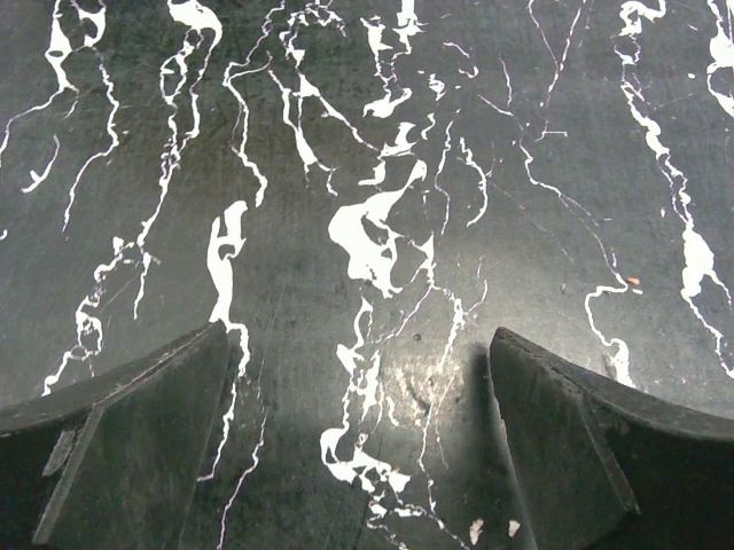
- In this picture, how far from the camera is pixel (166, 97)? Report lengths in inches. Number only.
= 7.6
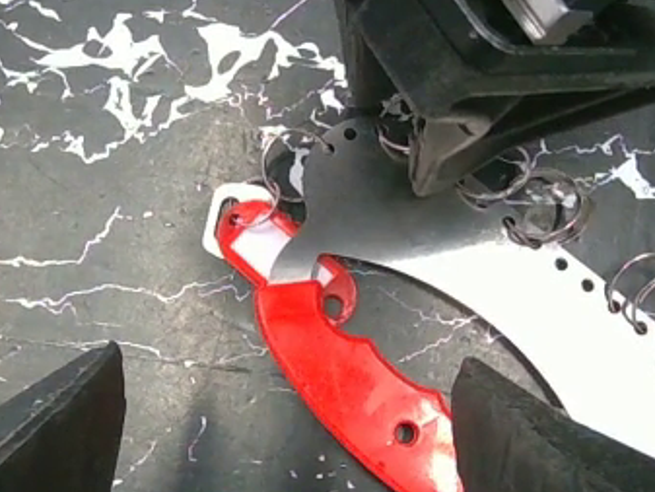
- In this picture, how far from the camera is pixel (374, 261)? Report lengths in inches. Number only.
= 9.2
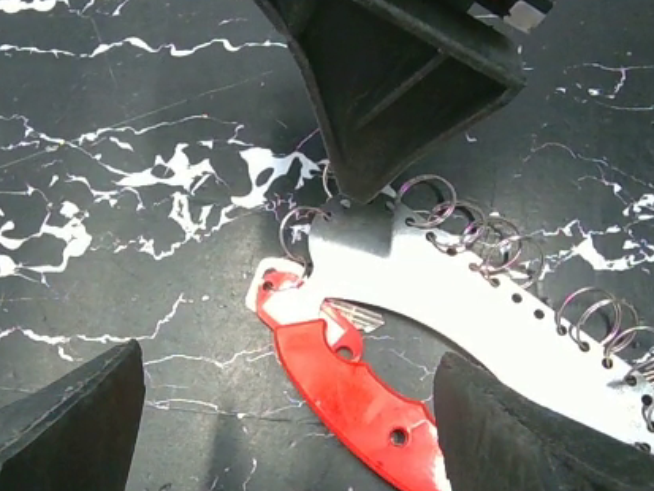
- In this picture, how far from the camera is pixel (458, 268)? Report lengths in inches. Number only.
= 9.7
